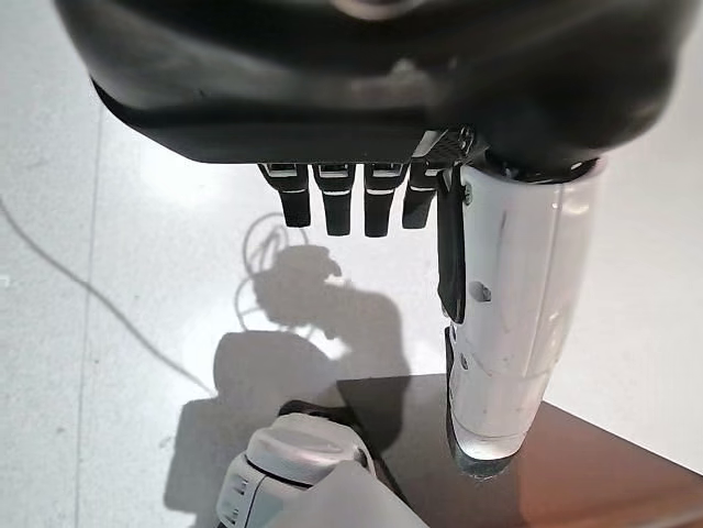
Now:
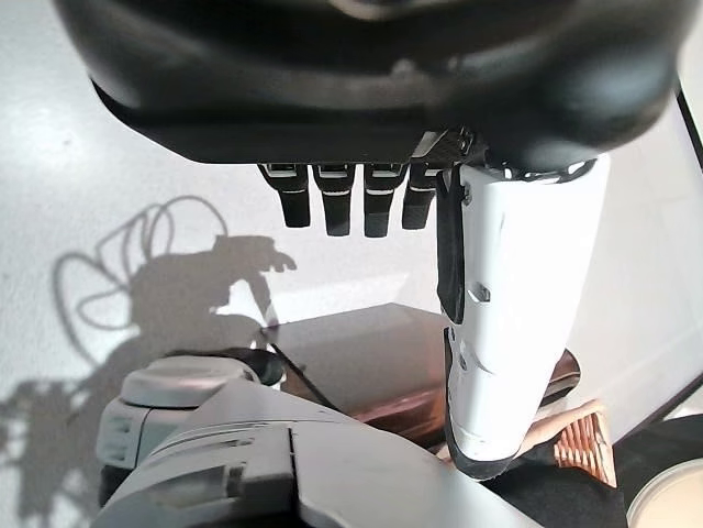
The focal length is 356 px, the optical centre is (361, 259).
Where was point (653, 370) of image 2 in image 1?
out of view
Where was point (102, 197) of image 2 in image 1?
[223, 235]
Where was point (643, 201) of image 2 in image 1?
out of view
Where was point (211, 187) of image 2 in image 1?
[317, 232]
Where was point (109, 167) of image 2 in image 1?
[233, 208]
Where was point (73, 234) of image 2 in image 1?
[194, 266]
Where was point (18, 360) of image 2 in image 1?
[132, 375]
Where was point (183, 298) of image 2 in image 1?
[278, 338]
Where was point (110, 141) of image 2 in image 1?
[237, 185]
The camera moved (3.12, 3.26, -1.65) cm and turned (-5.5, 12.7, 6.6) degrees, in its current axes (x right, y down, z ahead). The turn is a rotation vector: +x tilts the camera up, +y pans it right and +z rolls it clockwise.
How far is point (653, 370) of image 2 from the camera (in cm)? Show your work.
In image 1: out of view, so can't triangulate
Depth ≈ 101.3 cm
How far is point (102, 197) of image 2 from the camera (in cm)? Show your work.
In image 1: (223, 235)
Lens distortion: small
Without the rotation = (223, 235) rotated by (5.5, -12.7, -6.6) degrees = (116, 218)
Shift in y = 218 − 197 = 21 px
Pixels from centre = 218 − 259 = -41 px
Depth = (focal length × move down − pixels from centre × move ahead) / shift = (356 × 3.26 − (-41) × (-1.65)) / 21 = (1160.56 − 67.65) / 21 = 1092.91 / 21 = 52.0 cm
